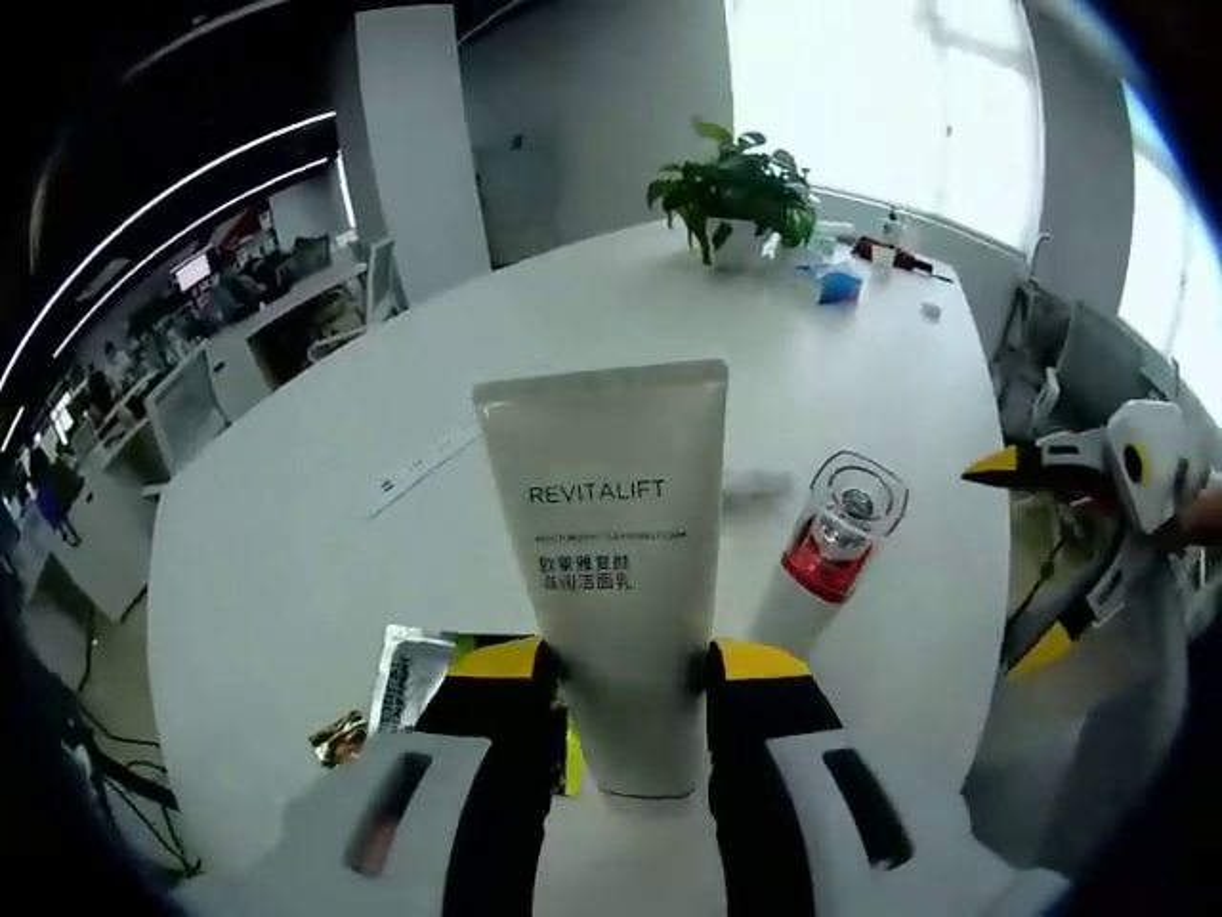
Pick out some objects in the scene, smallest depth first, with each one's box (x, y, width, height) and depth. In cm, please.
- red and white bottle: [752, 449, 157, 208]; 13.2 cm
- gold candy wrapper: [309, 711, 60, 57]; 19.4 cm
- office desk: [149, 224, 859, 645]; 23.1 cm
- silver foil packet: [369, 625, 85, 109]; 24.9 cm
- blue plastic package: [819, 269, 44, 35]; 65.7 cm
- green potted plant: [647, 120, 170, 149]; 68.0 cm
- computer monitor: [365, 239, 30, 86]; 142.6 cm
- office chair: [307, 239, 100, 126]; 156.4 cm

